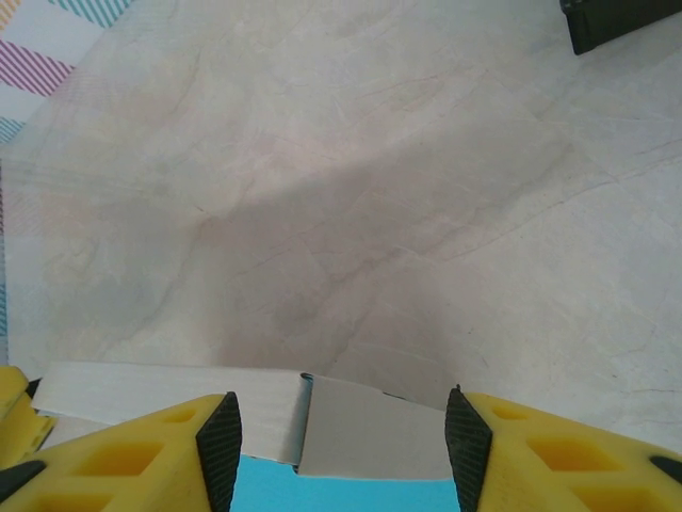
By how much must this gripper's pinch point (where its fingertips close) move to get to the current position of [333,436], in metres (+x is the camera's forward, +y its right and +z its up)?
(0.039, -0.002, -0.021)

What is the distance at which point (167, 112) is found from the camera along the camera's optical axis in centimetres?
39.5

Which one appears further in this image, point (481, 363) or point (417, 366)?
point (417, 366)

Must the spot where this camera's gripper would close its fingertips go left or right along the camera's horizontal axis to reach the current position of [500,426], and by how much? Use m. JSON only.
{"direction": "right", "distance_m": 0.027}

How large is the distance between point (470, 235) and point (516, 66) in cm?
8.7

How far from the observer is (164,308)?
0.389m

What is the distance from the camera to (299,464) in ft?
0.391

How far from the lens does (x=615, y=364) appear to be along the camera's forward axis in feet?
0.594

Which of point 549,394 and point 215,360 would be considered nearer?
point 549,394

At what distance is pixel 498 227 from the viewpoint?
0.212 metres

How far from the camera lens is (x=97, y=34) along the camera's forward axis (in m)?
0.478

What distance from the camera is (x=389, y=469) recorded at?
0.155 metres

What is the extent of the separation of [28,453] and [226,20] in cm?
35.2

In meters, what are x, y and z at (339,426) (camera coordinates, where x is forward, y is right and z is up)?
(0.135, 0.001, -0.054)

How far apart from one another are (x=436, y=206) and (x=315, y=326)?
113mm

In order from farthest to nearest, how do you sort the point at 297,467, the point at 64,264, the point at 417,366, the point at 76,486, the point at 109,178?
the point at 64,264 → the point at 109,178 → the point at 417,366 → the point at 297,467 → the point at 76,486

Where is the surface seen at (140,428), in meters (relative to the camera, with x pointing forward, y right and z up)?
(0.072, -0.034, -0.030)

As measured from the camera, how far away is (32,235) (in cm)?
59.8

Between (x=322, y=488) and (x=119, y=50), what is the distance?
47.8 cm

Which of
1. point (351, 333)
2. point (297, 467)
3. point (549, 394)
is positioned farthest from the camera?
point (351, 333)

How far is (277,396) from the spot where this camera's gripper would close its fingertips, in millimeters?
42

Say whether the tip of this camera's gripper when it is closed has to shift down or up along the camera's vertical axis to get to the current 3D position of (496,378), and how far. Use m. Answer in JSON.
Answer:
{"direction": "down", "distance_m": 0.026}

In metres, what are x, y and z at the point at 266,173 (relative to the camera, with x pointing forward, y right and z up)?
(0.313, -0.052, 0.063)

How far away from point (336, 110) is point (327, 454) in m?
0.216

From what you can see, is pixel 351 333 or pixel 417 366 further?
pixel 351 333

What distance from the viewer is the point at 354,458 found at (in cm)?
13.8

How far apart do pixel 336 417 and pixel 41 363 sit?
59.7 centimetres
